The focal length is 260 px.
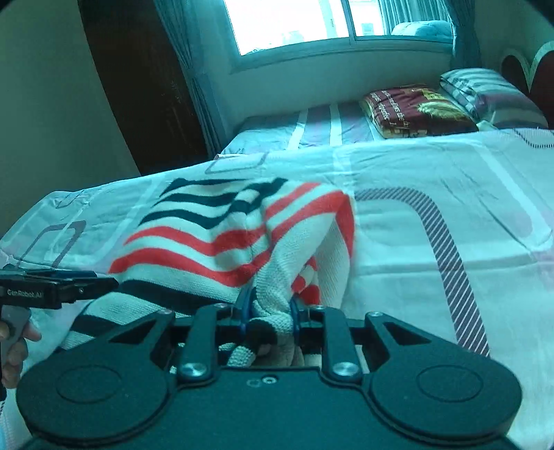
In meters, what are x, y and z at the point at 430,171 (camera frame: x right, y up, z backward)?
(0.206, 0.083, -0.279)

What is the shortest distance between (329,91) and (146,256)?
175.7 centimetres

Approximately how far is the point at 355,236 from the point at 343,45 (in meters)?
1.739

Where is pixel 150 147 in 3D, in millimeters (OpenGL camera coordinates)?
(-1083, 798, -2055)

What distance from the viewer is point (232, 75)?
157.3cm

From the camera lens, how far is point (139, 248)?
0.212m

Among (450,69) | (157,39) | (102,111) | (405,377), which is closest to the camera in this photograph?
(405,377)

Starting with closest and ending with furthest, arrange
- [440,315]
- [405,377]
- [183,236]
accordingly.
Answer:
[405,377] < [440,315] < [183,236]

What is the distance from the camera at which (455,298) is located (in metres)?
0.157

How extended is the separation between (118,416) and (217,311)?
6.0 centimetres

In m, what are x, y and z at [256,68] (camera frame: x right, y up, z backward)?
(-0.101, 1.169, -1.518)

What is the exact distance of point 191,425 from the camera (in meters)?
0.040

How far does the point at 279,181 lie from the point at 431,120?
1020 mm

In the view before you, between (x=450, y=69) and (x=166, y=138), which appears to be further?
(x=166, y=138)

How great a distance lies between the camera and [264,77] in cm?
155.7

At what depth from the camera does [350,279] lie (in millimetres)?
201

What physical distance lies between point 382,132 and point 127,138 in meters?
2.160

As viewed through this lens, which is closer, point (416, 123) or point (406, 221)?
point (406, 221)

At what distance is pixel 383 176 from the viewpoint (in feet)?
0.979

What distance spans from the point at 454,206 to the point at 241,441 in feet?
0.941

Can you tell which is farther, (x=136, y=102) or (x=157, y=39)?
(x=136, y=102)

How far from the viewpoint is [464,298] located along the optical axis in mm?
154

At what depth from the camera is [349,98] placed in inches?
60.63
